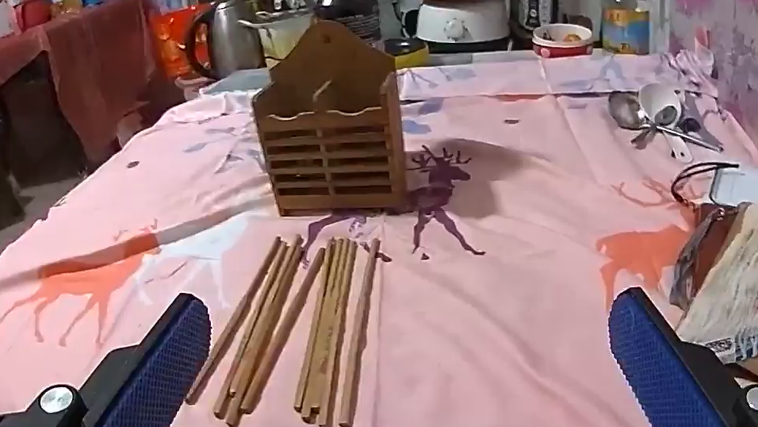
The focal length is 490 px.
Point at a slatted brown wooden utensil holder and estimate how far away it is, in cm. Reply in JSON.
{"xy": [329, 113], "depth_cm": 47.9}
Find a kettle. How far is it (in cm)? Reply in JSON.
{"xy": [232, 44], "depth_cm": 121.6}
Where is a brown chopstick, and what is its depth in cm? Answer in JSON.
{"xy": [241, 309], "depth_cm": 39.1}
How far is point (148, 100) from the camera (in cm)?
217.3
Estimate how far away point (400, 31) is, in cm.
117.7
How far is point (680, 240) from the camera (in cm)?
39.6
